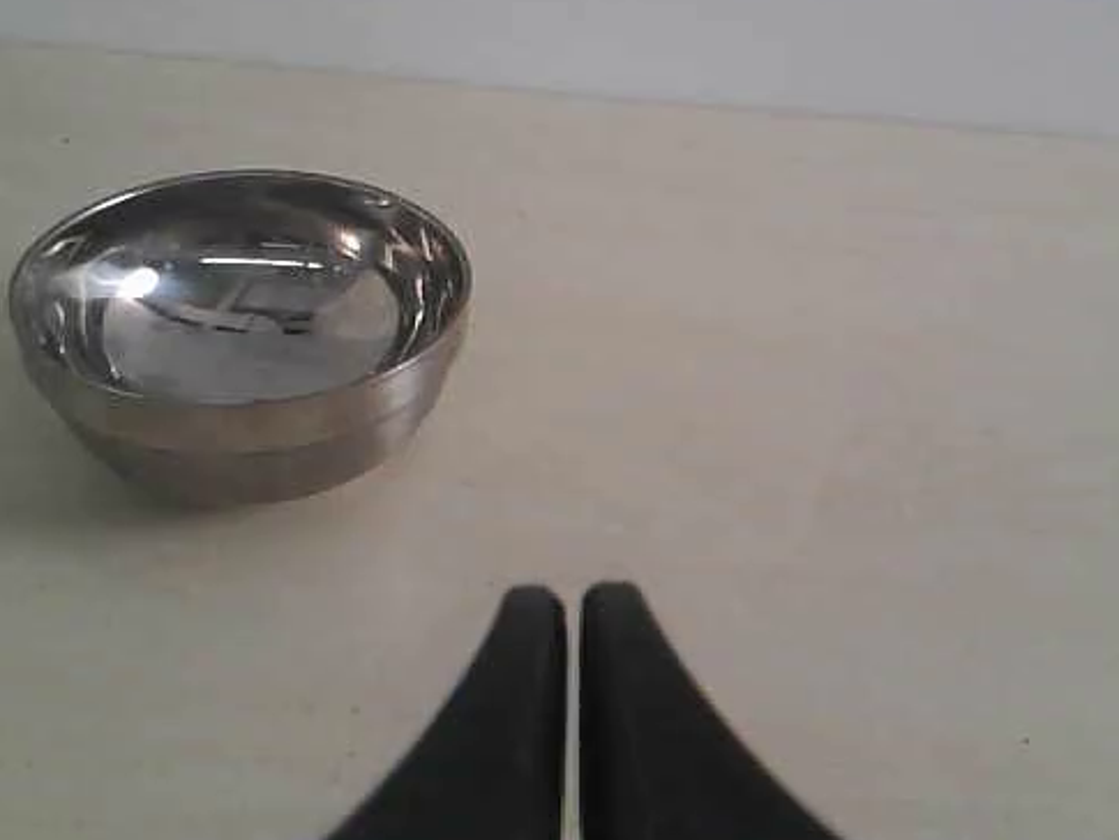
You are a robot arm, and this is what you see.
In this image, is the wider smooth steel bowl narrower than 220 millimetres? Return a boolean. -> true
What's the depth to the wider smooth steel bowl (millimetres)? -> 427 millimetres
